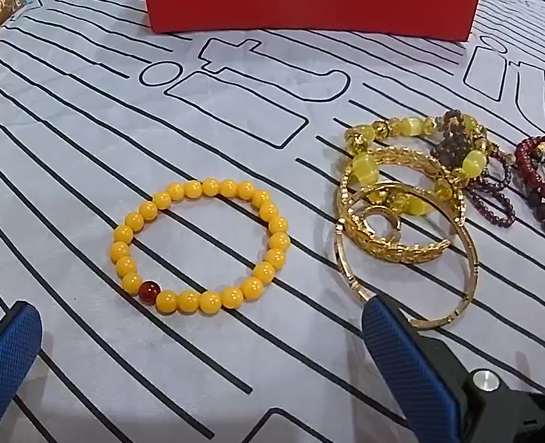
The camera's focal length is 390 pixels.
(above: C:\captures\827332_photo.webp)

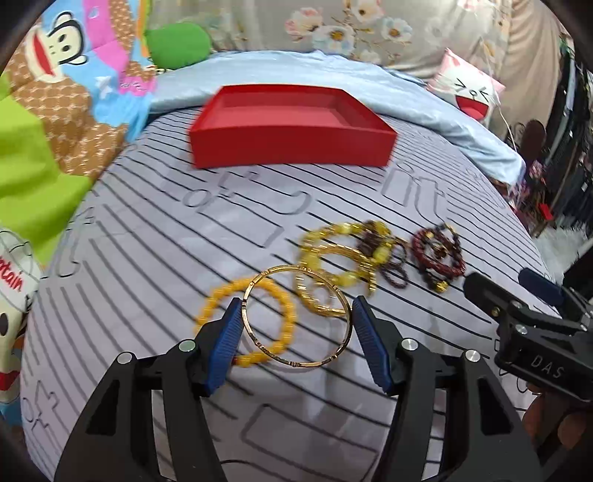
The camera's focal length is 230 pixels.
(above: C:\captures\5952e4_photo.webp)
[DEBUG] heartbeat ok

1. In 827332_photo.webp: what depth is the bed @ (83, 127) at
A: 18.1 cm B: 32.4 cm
A
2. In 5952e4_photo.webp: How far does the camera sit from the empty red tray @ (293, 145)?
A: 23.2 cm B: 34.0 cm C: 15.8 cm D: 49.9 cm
A
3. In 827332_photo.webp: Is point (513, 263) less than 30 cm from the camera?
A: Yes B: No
A
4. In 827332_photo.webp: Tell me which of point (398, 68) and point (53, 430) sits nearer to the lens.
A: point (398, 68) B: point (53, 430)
B
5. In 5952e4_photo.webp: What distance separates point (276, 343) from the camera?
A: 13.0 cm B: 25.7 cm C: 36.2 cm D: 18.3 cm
A
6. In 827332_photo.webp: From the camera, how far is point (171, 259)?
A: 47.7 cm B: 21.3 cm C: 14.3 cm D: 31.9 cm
C
